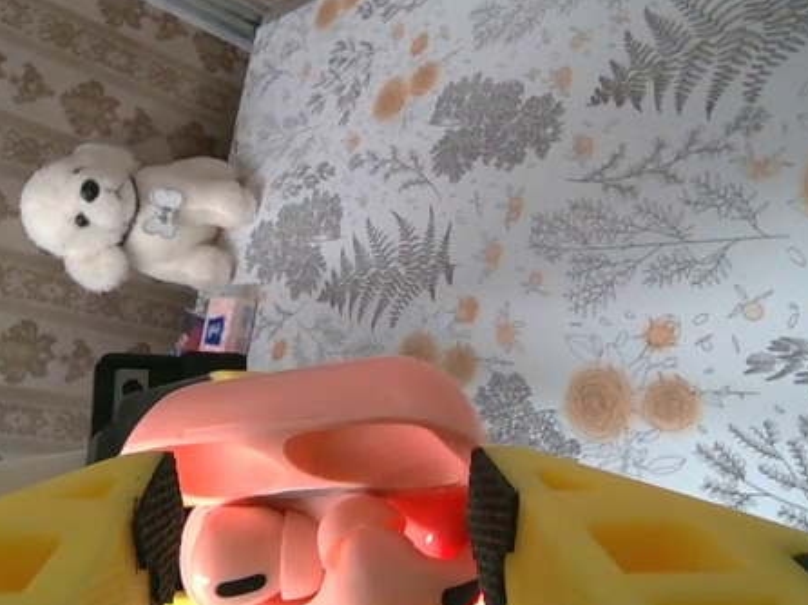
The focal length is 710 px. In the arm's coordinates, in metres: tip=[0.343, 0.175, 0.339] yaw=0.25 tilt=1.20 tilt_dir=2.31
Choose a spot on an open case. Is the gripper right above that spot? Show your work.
Open case: pixel (312, 439)
Going straight down, the gripper lands at: (394, 489)
Gap right in the image ≈ -0.006 m
Gap up in the image ≈ 0.007 m
Image right, in the arm's axes = (cos(yaw), sin(yaw)) = (cos(0.25), sin(0.25)) = (0.969, 0.247)
Image up, in the arm's axes = (-sin(yaw), cos(yaw)) = (-0.247, 0.969)
Move = gap right × image right + gap up × image up = -0.006 × (0.969, 0.247) + 0.007 × (-0.247, 0.969) = (-0.008, 0.005) m
Goal = tip + move = (0.343, 0.175) + (-0.008, 0.005) = (0.335, 0.180) m
Distance to move = √((-0.008)² + 0.005²) = 0.009 m
Lined up (within 0.02 m)? 0.009 < 0.02, so yes
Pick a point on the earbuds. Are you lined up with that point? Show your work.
Earbuds: pixel (259, 566)
Going straight down, the gripper lands at: (394, 489)
Gap right in the image ≈ -0.021 m
Gap up in the image ≈ -0.009 m
Image right, in the arm's axes = (cos(yaw), sin(yaw)) = (cos(0.25), sin(0.25)) = (0.969, 0.247)
Image up, in the arm's axes = (-sin(yaw), cos(yaw)) = (-0.247, 0.969)
Move = gap right × image right + gap up × image up = -0.021 × (0.969, 0.247) + (-0.009) × (-0.247, 0.969) = (-0.018, -0.014) m
Goal = tip + move = (0.343, 0.175) + (-0.018, -0.014) = (0.325, 0.161) m
Distance to move = √((-0.018)² + (-0.014)²) = 0.023 m
Lined up (within 0.02 m)? 0.023 ≥ 0.02, so no
